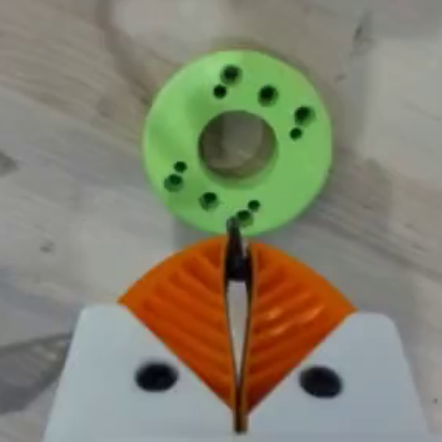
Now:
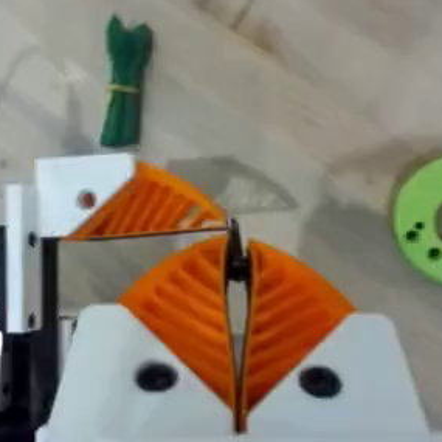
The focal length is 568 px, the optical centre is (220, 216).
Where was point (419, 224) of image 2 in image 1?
[180, 164]
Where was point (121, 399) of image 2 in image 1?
on the gripper
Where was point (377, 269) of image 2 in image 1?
[146, 228]
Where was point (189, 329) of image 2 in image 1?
on the gripper
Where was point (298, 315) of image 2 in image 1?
on the gripper
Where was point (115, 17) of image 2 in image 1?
out of view
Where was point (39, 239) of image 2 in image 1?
out of view
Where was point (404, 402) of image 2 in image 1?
on the gripper
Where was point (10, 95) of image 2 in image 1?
out of view
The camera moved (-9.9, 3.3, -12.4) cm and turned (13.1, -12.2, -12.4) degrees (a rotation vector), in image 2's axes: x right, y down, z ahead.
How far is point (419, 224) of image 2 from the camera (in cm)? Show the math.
Same point in image 1: (180, 164)
Lens distortion: small
Without the rotation = (180, 164) rotated by (-13.1, 12.2, 12.4) degrees = (299, 300)
Disparity in x = 299 - 419 = -120 px
Pixels from centre = 299 - 220 = 79 px
Depth = (focal length × move right - pixels from centre × move ahead) / disparity = (568 × (-9.9) - 79 × (-12.4)) / (-120) = (-5623.2 - (-979.6)) / (-120) = -4643.6 / (-120) = 38.7 cm
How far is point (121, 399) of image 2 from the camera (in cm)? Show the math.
Same point in image 1: it moves with the camera, so can't triangulate
Depth ≈ 11.0 cm
